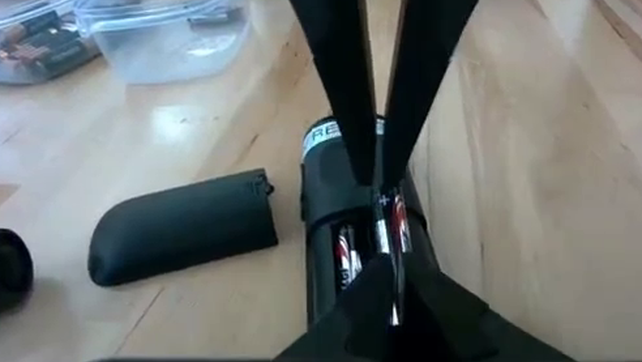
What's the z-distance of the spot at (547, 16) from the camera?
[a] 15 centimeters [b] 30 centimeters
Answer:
[b]
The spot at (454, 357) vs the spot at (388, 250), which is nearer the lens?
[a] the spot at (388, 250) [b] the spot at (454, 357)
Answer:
[b]
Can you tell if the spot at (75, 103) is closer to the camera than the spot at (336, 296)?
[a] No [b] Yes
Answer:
[a]
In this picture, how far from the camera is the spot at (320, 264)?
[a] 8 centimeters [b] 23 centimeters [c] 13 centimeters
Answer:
[c]
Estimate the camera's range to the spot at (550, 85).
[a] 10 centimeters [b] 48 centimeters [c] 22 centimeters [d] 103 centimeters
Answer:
[c]
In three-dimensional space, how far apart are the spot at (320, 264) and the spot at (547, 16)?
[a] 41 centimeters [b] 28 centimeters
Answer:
[b]
